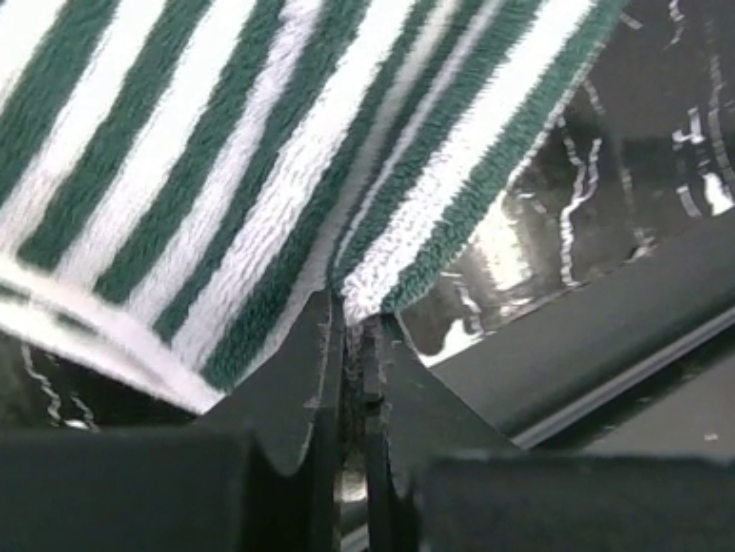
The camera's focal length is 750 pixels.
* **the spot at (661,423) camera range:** 22.6 cm.
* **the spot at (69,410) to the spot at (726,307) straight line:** 19.6 cm.
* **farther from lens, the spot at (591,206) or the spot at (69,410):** The spot at (591,206).
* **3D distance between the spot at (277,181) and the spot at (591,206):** 10.4 cm.
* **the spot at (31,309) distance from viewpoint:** 15.0 cm.
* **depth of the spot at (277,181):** 14.7 cm.
